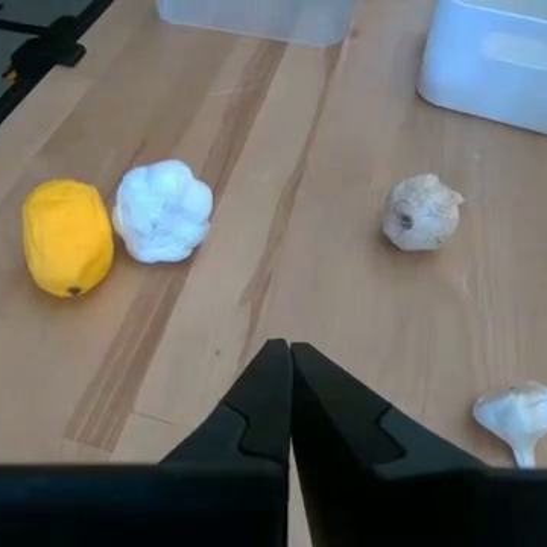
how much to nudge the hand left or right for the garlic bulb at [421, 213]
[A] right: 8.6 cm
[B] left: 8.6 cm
A
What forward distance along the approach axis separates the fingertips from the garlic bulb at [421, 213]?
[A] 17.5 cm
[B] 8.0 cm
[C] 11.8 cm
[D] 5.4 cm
A
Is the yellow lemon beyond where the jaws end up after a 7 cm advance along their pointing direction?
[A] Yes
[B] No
A
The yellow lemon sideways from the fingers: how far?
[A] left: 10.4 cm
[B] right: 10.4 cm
A
